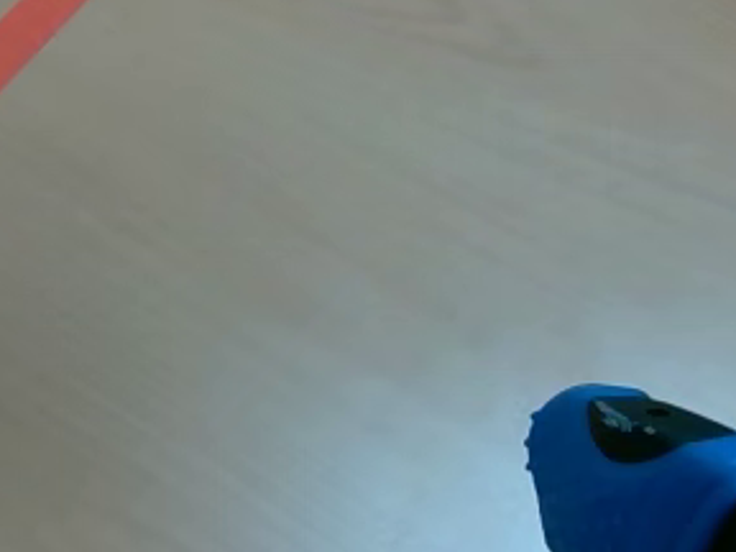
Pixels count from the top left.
Question: What's the depth to the surface at (637, 330)?
A: 13.7 in
B: 5.2 in
C: 8.5 in
D: 3.2 in
Answer: A

Question: Which of the two, the surface at (514, 213) or the surface at (686, 512), is further from the camera?
A: the surface at (686, 512)
B: the surface at (514, 213)
Answer: B

Question: Let me know the depth of the surface at (39, 218).
A: 8.3 in
B: 12.8 in
Answer: B

Question: Would you say the surface at (21, 305) sits under 7 in away from the camera?
A: No
B: Yes
Answer: A

Question: Judging from the image, how far is the surface at (686, 512) from the surface at (514, 213)?
A: 16.1 in
B: 11.0 in
Answer: B

Question: Which is closest to the camera between the surface at (24, 11) and the surface at (583, 484)?
A: the surface at (24, 11)
B: the surface at (583, 484)
Answer: B

